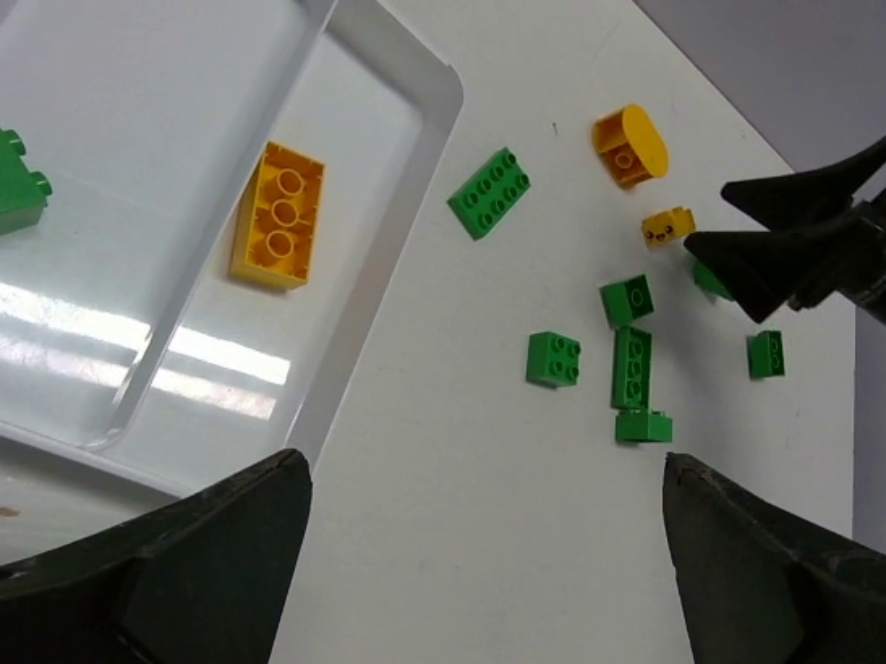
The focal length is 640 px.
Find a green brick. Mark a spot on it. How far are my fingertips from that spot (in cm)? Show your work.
Where the fingertips would meet: at (483, 466), depth ≈ 14.9 cm
Green brick: at (491, 193), depth ≈ 41.7 cm
Forward = object depth − fingertip depth = 41.7 − 14.9 = 26.8 cm
Right of the fingertips ≈ -0.4 cm
Down from the fingertips ≈ -14.9 cm
Total distance = √(forward² + right² + down²) = √(26.8² + (-0.4)² + (-14.9)²) = 30.7 cm
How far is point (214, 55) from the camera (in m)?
0.309
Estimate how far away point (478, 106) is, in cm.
42.6
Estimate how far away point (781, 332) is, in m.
0.703
